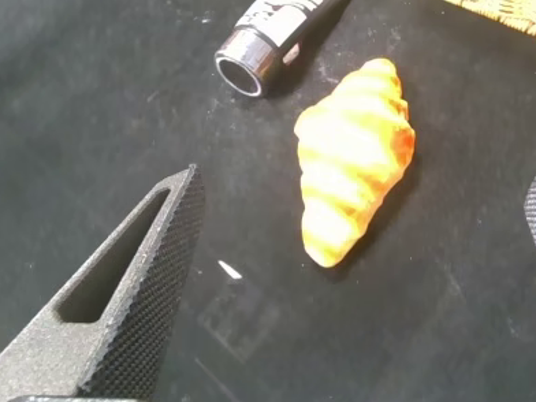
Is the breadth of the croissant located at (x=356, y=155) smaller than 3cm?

no

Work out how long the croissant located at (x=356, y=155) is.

11.7cm

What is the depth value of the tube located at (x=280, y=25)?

34.3cm

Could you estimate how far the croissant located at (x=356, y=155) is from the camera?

28.7cm

